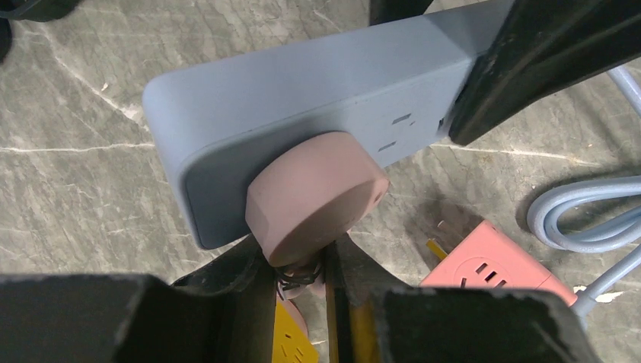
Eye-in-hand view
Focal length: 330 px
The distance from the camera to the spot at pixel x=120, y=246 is 294 mm.
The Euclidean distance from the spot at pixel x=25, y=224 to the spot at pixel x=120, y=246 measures 100 mm.
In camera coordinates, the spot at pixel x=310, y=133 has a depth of 76 mm.
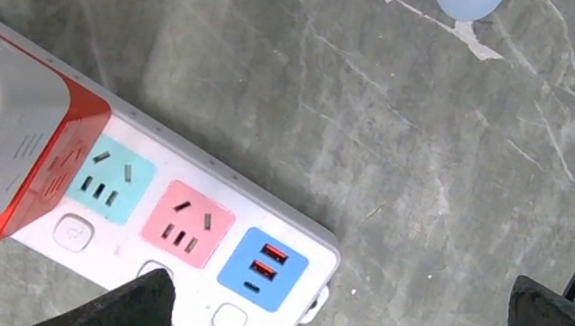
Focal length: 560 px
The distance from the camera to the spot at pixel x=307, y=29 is 288 mm.
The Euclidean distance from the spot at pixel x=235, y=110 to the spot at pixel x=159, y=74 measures 40 mm.
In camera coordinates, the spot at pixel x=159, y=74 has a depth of 293 mm.
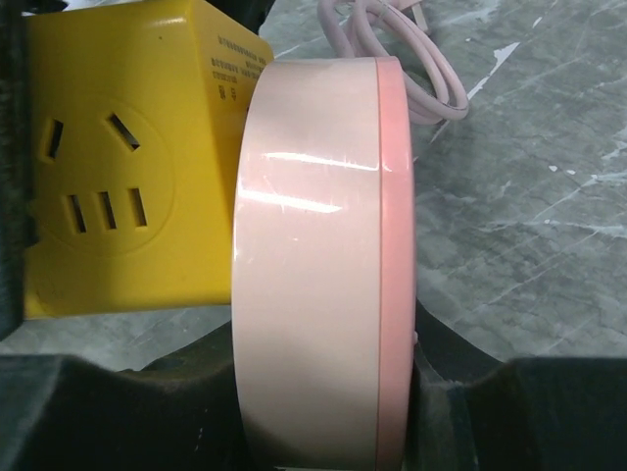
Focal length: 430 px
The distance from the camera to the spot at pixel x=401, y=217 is 72 mm.
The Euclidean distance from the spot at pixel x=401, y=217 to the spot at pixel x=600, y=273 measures 202 mm.
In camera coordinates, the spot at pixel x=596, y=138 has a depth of 243 mm.
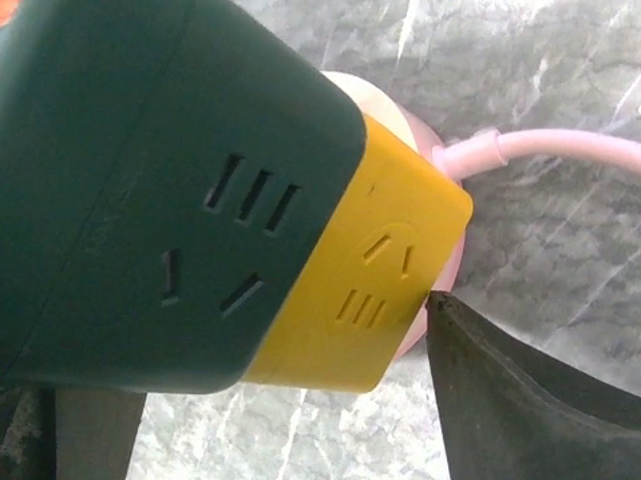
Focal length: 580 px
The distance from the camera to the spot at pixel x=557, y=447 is 71 mm.
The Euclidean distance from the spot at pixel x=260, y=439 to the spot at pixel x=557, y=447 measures 197 mm.
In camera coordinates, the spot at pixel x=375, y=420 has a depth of 207 mm.
